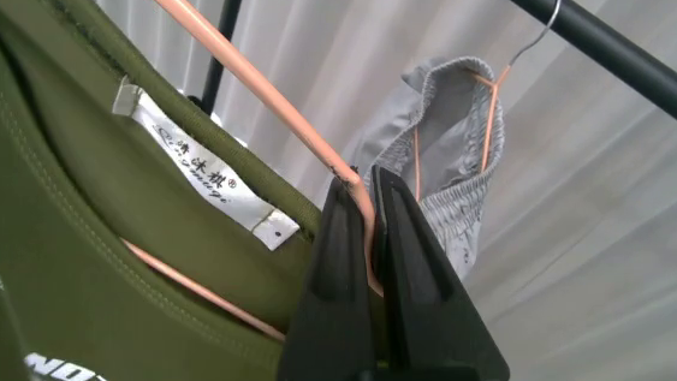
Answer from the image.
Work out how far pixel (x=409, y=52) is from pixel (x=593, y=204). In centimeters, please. approx 59.5 cm
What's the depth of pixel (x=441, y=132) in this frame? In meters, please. That's 0.446 m.
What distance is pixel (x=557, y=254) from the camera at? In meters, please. Its depth is about 1.036 m.
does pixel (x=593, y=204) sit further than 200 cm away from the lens no
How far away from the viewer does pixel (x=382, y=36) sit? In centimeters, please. Close to 103.7 cm.
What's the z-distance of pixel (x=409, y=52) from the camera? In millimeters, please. Around 1018 mm.
